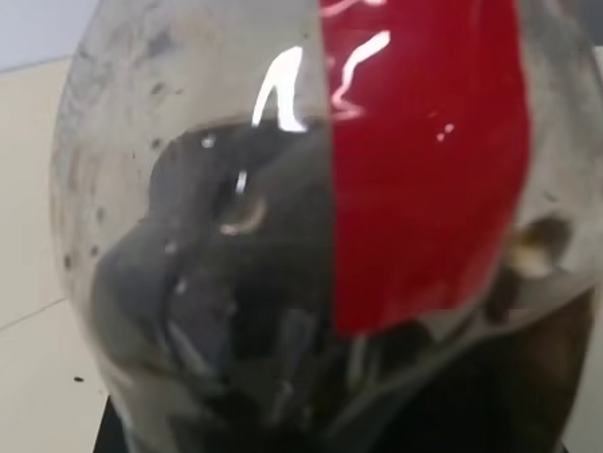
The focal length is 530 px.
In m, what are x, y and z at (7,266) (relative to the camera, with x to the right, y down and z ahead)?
(-0.147, 0.020, 0.251)

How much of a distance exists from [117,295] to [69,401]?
0.306 feet

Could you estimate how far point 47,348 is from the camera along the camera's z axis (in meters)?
0.207

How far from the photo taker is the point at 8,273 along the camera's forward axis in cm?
24.6

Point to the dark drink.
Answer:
(223, 350)

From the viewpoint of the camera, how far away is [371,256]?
0.121 m

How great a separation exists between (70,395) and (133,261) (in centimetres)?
9.4

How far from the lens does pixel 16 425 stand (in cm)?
17.7

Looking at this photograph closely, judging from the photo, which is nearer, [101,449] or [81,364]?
[101,449]

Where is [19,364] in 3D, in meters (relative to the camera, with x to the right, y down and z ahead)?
(-0.111, 0.055, 0.200)

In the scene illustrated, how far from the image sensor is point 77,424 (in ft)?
0.585

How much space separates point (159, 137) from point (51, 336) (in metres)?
0.108

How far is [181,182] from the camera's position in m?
0.146

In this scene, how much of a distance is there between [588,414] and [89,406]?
0.563 feet

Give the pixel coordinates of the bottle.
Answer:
(333, 215)

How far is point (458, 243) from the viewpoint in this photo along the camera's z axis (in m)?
0.128

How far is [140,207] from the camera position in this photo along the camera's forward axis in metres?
0.142
